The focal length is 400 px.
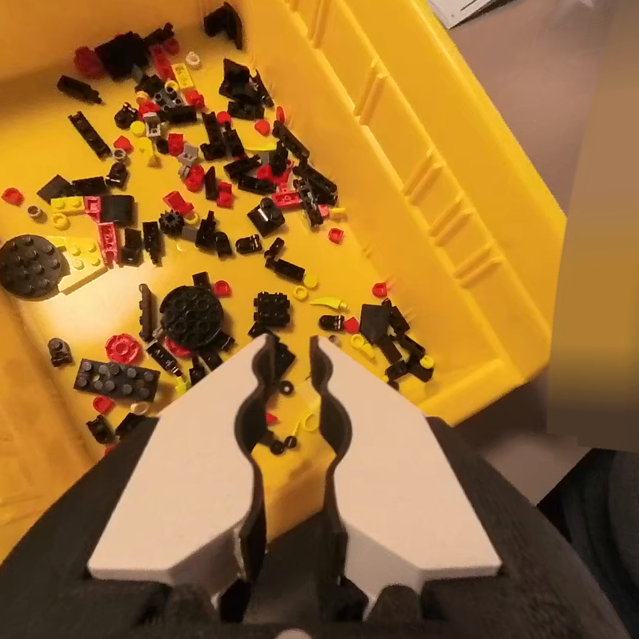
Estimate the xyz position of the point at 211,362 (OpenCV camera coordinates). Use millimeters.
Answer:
(-57, 25, 207)

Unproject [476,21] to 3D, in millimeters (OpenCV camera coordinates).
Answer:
(110, -206, 333)

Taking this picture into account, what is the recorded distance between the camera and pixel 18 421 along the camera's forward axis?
0.144 meters

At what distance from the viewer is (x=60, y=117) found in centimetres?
23.7

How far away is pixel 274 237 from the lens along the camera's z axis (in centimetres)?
23.9

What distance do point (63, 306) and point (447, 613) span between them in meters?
0.217

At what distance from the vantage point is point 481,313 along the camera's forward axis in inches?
7.47

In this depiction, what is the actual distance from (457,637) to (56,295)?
0.741 ft

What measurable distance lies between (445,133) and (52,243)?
192 mm

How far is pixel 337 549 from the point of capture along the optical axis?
0.070 m

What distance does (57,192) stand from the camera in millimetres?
219

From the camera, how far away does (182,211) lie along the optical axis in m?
0.224

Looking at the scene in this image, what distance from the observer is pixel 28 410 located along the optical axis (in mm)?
155

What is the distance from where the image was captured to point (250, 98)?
0.256 m

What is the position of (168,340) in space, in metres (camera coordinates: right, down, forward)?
(-0.078, 0.013, 0.203)
